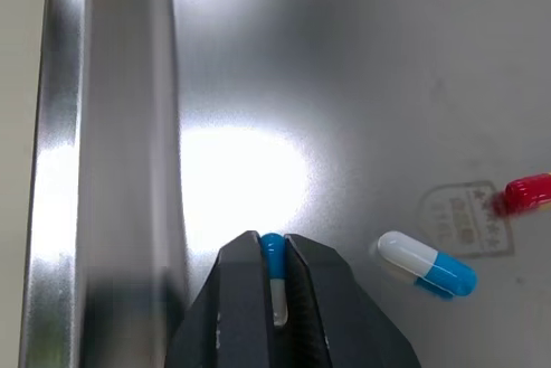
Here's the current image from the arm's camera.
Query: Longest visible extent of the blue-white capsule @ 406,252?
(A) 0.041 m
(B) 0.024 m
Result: B
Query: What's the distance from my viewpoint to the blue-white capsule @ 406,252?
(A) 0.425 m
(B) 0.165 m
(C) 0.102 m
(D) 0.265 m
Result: C
